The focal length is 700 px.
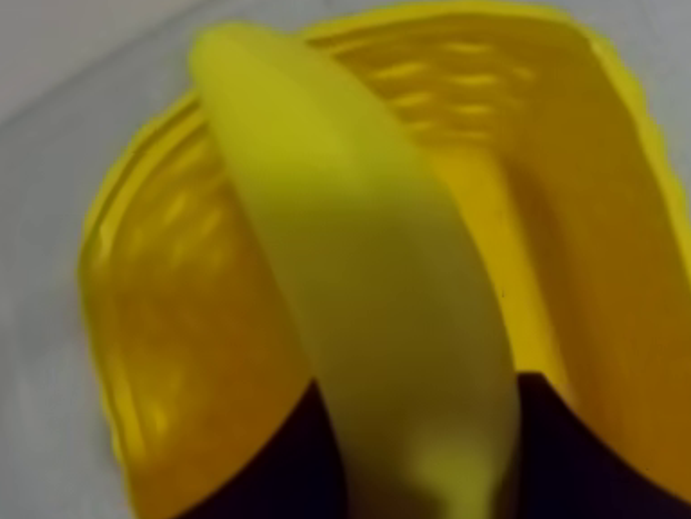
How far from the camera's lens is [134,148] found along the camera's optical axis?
0.702 ft

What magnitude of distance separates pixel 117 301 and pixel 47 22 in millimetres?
199

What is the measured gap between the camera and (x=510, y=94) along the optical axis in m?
0.242

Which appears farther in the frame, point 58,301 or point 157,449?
point 58,301

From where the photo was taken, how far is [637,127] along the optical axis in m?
0.180

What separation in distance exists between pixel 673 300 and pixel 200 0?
0.992 ft

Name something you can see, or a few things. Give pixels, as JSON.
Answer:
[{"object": "banana", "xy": [349, 229]}]

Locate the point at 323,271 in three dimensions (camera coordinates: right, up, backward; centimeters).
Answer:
(-0.3, -0.2, -10.2)

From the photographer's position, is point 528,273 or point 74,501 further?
point 74,501

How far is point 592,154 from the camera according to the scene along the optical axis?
21.7 cm

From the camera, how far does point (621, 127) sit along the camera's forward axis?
18.9 cm

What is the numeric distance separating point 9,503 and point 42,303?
11.8 cm

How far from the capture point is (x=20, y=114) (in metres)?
0.392

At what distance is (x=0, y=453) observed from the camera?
0.357 metres

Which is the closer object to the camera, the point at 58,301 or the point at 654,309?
the point at 654,309

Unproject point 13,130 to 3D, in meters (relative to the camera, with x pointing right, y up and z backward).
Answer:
(-0.208, 0.079, -0.392)

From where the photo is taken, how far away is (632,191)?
0.643 feet

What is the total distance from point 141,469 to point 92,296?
0.060 meters
